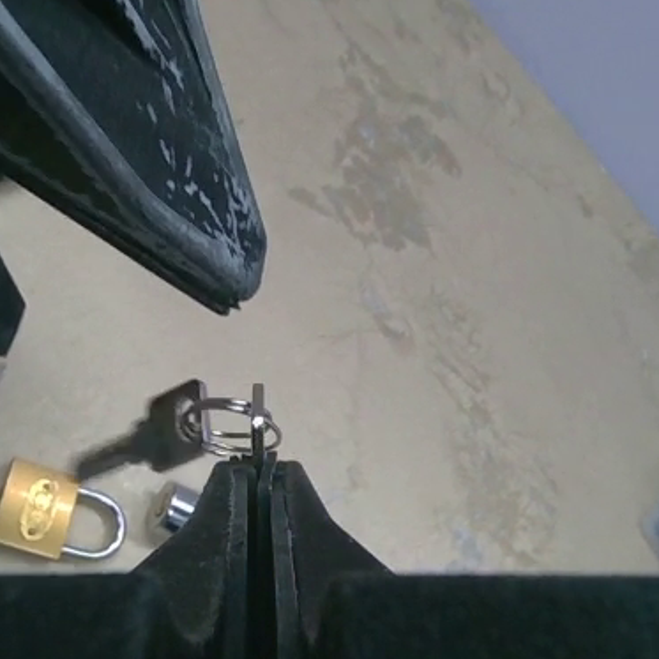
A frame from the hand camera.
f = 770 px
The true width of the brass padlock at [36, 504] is 1.3 in.
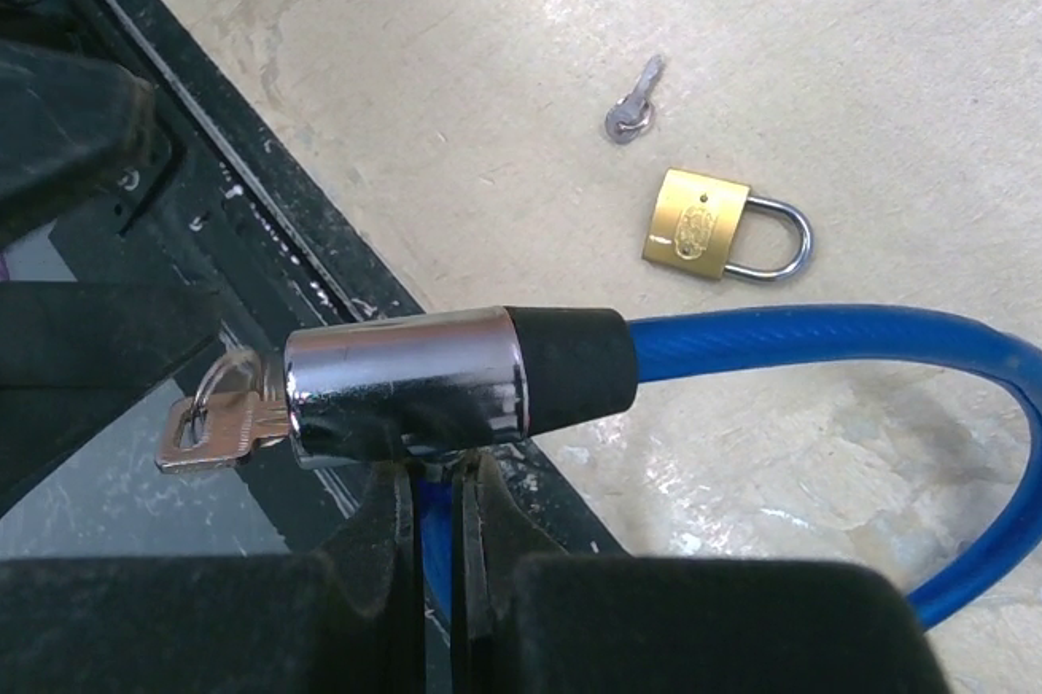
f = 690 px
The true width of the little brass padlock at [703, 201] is 1.3 in.
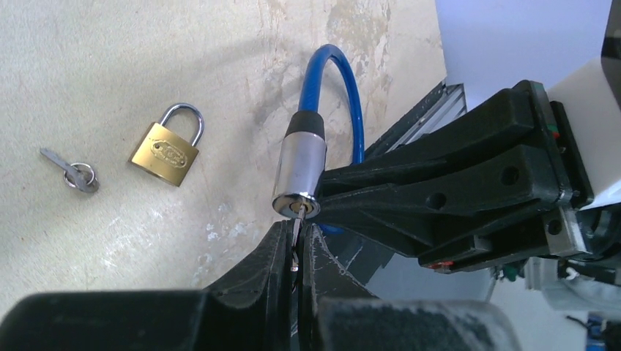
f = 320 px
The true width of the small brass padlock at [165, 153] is 1.4 in.
